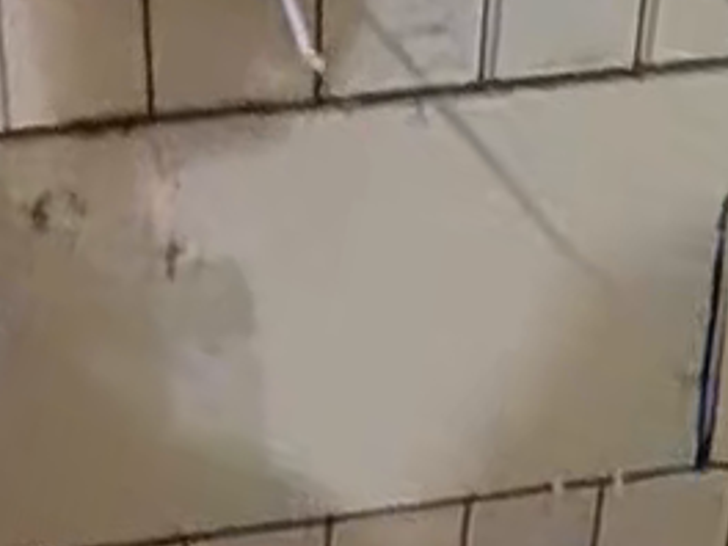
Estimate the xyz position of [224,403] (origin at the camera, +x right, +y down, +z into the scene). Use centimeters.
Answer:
(-5.1, 4.8, 69.2)

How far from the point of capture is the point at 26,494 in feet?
2.249

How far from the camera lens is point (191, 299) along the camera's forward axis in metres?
0.666

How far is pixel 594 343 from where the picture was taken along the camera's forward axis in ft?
2.335

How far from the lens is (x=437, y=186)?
0.656 meters

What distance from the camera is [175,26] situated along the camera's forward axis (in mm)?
584

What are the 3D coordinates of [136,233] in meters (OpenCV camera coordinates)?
(-0.078, -0.014, 0.643)

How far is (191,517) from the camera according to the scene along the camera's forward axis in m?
0.711

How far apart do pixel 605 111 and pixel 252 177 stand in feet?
0.408

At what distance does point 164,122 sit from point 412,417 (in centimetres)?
16.6

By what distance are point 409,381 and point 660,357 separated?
9.8 cm

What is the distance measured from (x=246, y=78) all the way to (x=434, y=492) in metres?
0.203

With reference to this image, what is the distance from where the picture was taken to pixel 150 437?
27.27 inches

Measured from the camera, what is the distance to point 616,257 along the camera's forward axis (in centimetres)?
69.3

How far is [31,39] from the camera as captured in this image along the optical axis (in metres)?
0.586

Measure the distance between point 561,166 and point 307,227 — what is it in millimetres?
92

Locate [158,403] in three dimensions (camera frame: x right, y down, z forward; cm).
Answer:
(-7.5, 4.8, 68.8)

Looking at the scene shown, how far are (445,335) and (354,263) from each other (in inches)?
1.95
